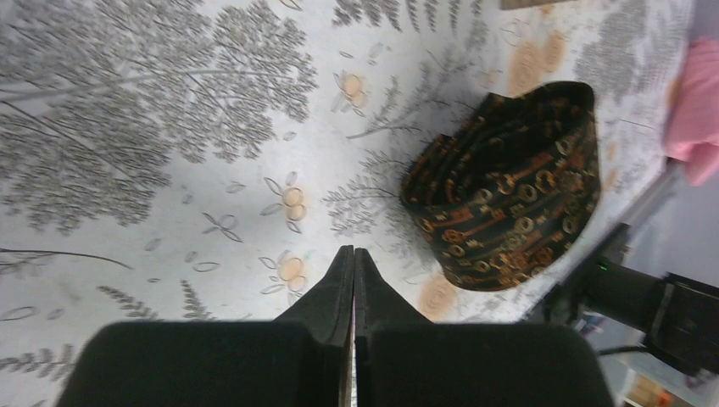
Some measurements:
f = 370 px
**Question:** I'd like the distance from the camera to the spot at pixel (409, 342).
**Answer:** 32 millimeters

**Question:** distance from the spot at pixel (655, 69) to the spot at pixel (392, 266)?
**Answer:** 427 millimeters

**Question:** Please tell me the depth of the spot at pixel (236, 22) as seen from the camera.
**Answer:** 137 millimeters

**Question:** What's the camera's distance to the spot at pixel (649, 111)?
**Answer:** 443 millimeters

